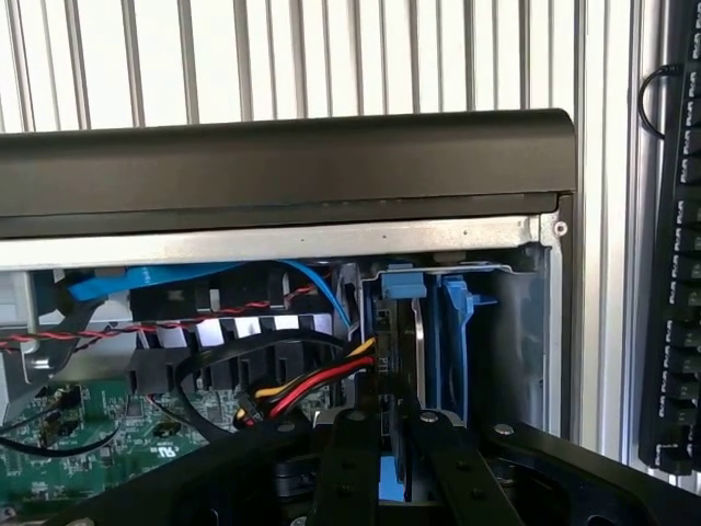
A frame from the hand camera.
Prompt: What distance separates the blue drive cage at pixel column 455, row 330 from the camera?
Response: Close to 7.8 inches.

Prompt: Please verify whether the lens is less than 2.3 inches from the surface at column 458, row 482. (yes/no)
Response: no

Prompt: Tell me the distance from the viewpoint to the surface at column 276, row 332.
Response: The depth is 9.0 inches.

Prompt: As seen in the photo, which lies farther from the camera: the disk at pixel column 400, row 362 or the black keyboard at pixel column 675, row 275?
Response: It would be the black keyboard.

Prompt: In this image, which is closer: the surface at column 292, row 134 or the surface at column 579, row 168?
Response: The nearer one is the surface at column 292, row 134.

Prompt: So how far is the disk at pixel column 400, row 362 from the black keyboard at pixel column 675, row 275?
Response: approx 9.8 inches

